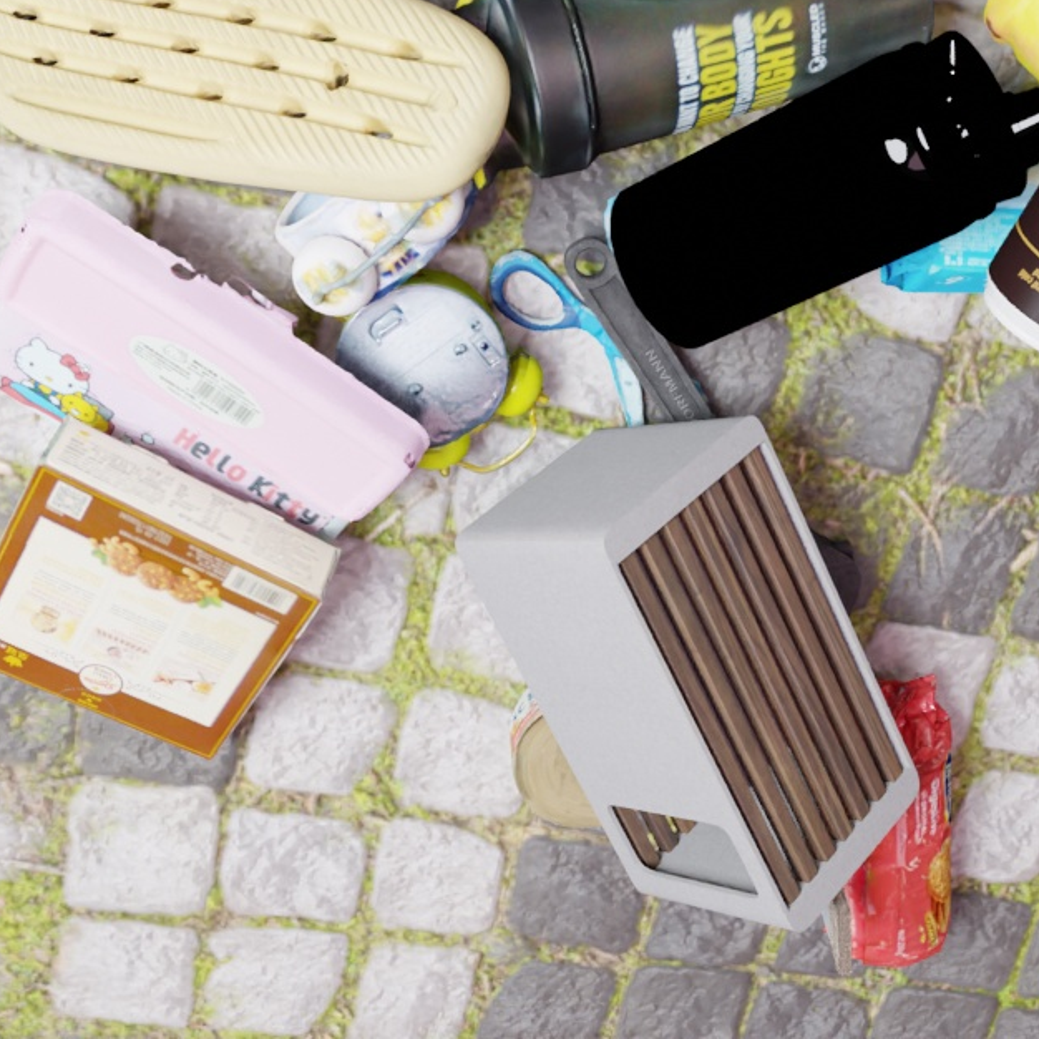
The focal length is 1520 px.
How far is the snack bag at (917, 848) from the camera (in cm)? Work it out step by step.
Edge pixels: (890, 680), (888, 967)
Actual size across the view ≈ 16.6 cm
Size in pixels = √((890 - 888)² + (967 - 680)²) = 287 px
Distance = focal length × actual size / size in pixels = 1520 × 16.6 / 287 = 87.9 cm
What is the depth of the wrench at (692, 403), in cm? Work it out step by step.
Edge pixels: (567, 247), (855, 609)
Actual size across the view ≈ 24.5 cm
Size in pixels = √((855 - 567)² + (609 - 247)²) = 463 px
Distance = focal length × actual size / size in pixels = 1520 × 24.5 / 463 = 80.4 cm
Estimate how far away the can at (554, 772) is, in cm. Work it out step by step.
Edge pixels: (521, 694), (594, 830)
Actual size across the view ≈ 8.6 cm
Size in pixels = √((594 - 521)² + (830 - 694)²) = 154 px
Distance = focal length × actual size / size in pixels = 1520 × 8.6 / 154 = 84.9 cm
